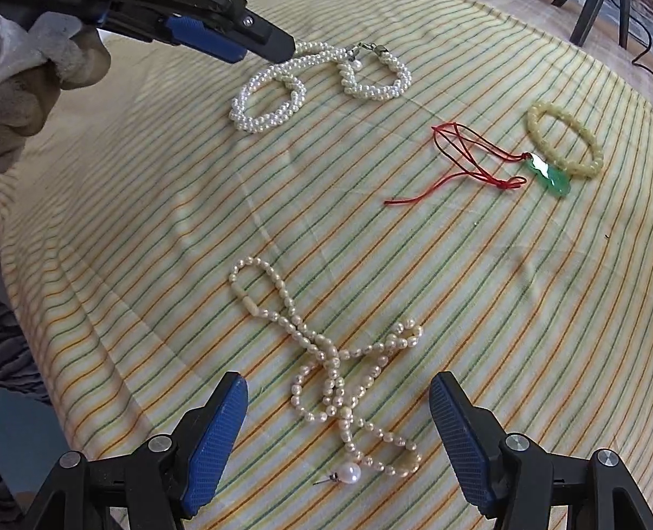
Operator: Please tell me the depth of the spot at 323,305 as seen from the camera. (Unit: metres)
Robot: Around 0.136 m.
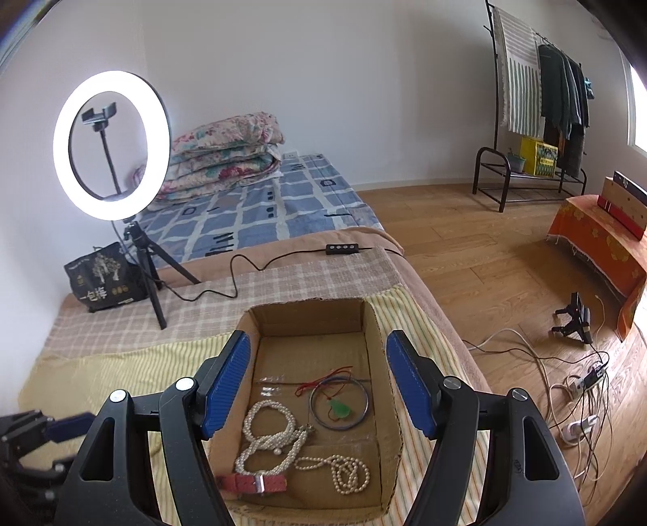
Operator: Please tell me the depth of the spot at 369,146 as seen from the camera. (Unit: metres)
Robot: Around 1.485 m.
